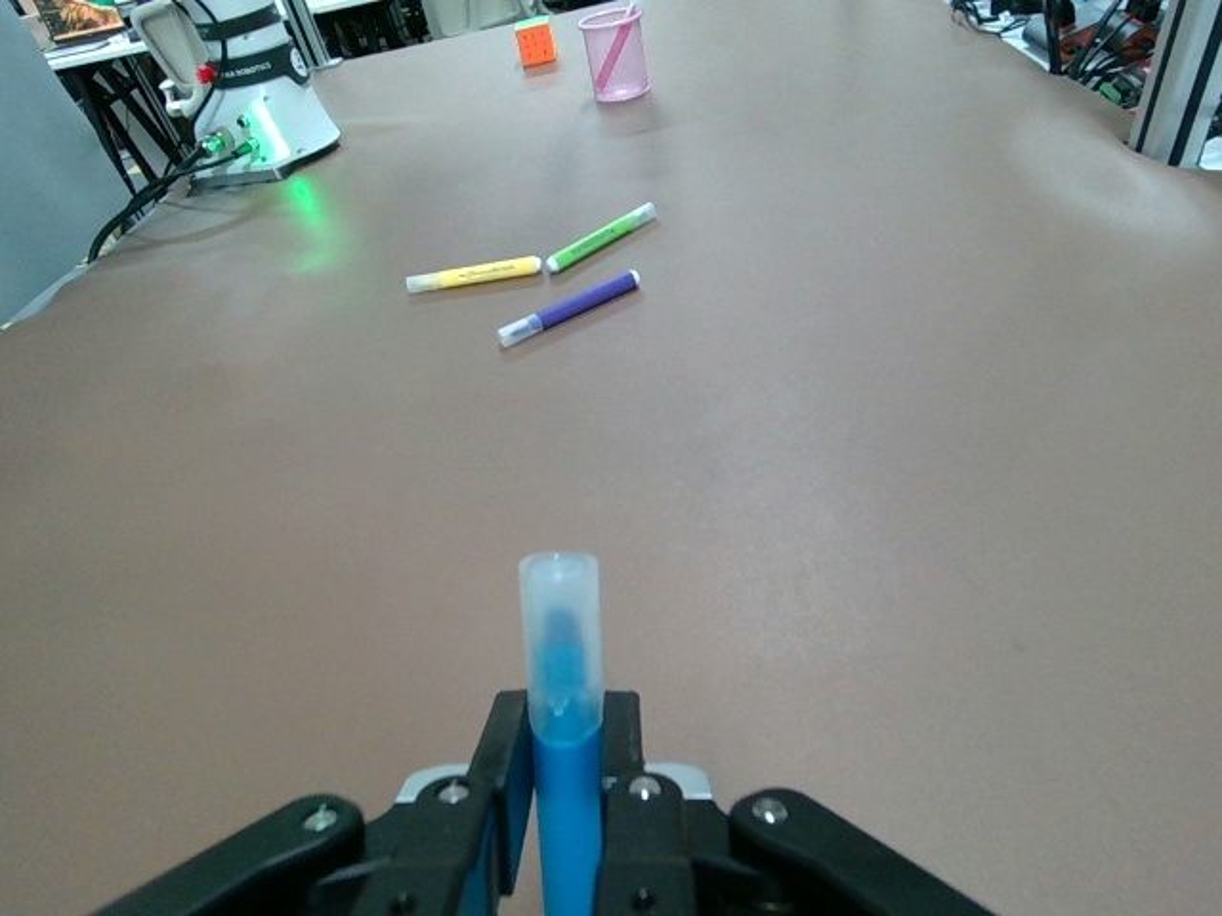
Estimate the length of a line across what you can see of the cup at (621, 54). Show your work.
Physical span ≈ 7.3 cm
Endpoints: (589, 59), (642, 51)
Span in pixels = √((642 - 589)² + (59 - 51)²) = 54 px
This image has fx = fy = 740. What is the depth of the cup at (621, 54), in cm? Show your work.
Distance = focal length · physical span / span in pixels = 740 · 7.3 / 54 = 100.0 cm
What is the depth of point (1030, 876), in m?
0.268
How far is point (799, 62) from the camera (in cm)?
103.2
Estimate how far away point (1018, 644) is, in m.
0.335
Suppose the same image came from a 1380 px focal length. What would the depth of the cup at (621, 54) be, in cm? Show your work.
Distance = focal length · physical span / span in pixels = 1380 · 7.3 / 54 = 186.6 cm
